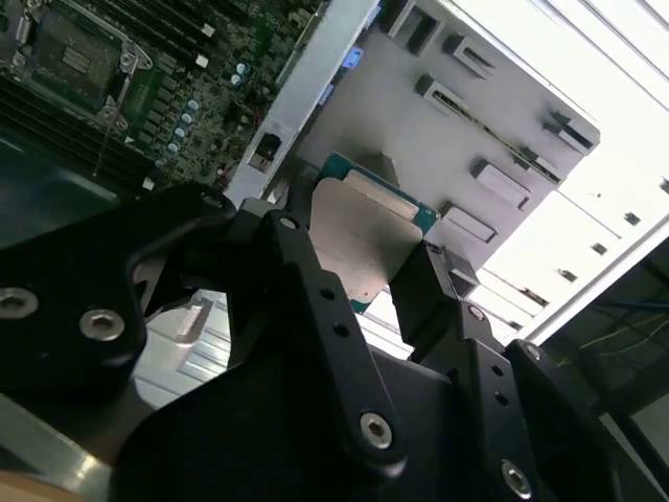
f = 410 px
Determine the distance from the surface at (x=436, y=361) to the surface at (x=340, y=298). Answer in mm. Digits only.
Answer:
38
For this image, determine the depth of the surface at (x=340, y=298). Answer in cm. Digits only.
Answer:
8.6
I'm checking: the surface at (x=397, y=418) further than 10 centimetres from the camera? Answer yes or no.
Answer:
No.
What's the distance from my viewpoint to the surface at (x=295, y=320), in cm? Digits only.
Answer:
8.0
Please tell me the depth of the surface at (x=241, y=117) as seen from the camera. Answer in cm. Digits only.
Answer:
32.9
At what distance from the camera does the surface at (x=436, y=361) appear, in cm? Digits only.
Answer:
10.8
